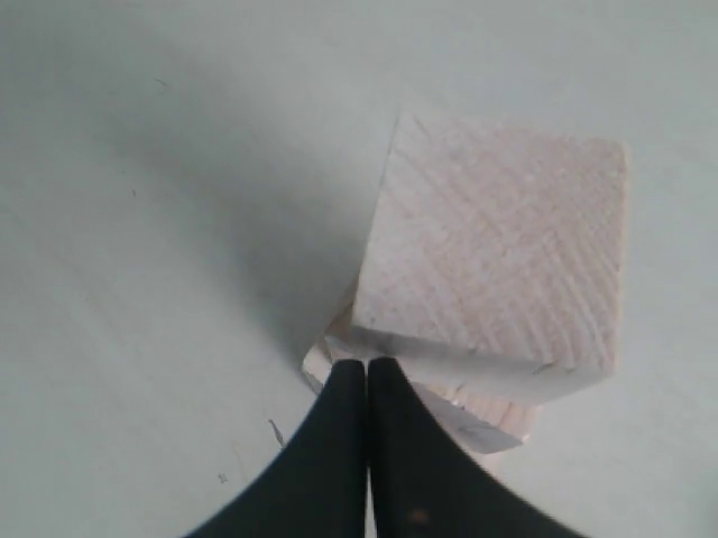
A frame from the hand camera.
> Estimate depth: the surface at (178, 318). No need to be exact.
30 cm.
> depth of the surface at (633, 241)
No need to be exact.
31 cm.
> I'd like the distance from the camera to the surface at (242, 210). No need to be exact.
33 cm.
> Please determine how far apart the surface at (242, 210) and the surface at (108, 298) are. No need to be exact.
9 cm.
> Can you tell me whether the surface at (108, 298) or the surface at (353, 93) is closer to the camera?
The surface at (108, 298).
